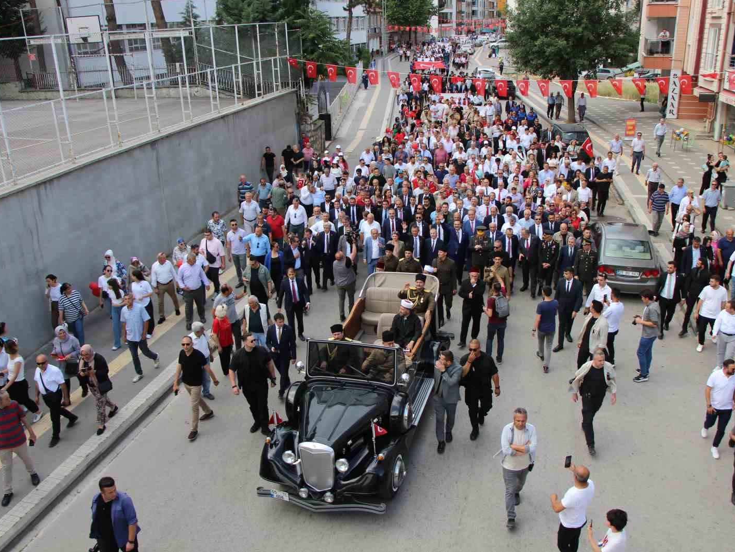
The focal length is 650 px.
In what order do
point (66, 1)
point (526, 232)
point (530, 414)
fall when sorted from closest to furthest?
point (530, 414) → point (526, 232) → point (66, 1)

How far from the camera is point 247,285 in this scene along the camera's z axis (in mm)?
14517

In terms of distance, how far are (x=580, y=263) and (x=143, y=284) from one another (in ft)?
26.9

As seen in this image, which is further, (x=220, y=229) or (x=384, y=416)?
(x=220, y=229)

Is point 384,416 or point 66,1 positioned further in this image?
point 66,1

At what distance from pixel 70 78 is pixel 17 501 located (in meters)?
15.6

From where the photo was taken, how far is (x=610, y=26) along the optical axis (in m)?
33.4

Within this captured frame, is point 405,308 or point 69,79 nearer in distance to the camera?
point 405,308

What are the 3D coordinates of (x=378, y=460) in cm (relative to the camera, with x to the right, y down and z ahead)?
(12, 207, 734)

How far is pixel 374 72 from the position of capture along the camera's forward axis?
27.9 m

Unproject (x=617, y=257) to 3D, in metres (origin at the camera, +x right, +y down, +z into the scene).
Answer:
(5.16, -0.37, 13.35)

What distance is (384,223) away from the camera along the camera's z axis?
1486cm

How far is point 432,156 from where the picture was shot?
74.1 feet

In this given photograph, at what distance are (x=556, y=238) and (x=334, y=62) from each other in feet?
67.4

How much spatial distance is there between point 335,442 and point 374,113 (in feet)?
111

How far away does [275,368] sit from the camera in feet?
34.6

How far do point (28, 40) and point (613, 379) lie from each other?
18.3 m

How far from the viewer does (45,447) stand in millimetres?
9313

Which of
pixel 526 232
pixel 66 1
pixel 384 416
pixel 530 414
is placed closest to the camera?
pixel 384 416

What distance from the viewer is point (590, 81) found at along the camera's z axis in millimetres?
25534

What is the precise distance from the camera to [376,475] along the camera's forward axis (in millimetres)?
7161

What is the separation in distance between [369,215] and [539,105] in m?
30.1

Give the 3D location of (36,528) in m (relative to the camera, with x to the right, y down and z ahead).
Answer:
(-3.93, 3.00, 7.86)
